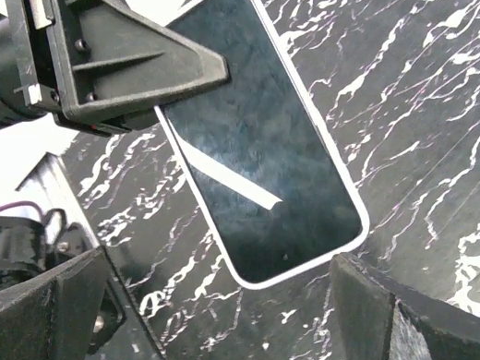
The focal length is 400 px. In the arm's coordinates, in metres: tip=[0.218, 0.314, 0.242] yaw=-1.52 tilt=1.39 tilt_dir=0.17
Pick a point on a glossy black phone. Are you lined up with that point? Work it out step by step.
Glossy black phone: pixel (270, 181)
Going straight down, the gripper lands at: (375, 342)
Gap right in the picture ~ 0.005 m (measured in the arm's xy plane; from this camera angle, the point appears left of the landing spot)
Gap up in the picture ~ 0.053 m
Picture right, in the arm's axes = (cos(yaw), sin(yaw)) = (cos(-1.52), sin(-1.52)) = (0.051, -0.999)
Picture up, in the arm's axes = (-sin(yaw), cos(yaw)) = (0.999, 0.051)
Move = gap right * picture right + gap up * picture up = 0.005 * (0.051, -0.999) + 0.053 * (0.999, 0.051) = (0.053, -0.002) m
Target = tip + move = (0.218, 0.314) + (0.053, -0.002) = (0.271, 0.312) m
Distance to move = sqrt(0.053**2 + (-0.002)**2) = 0.053 m
Lined up (within 0.02 m)? 0.053 >= 0.02, so no
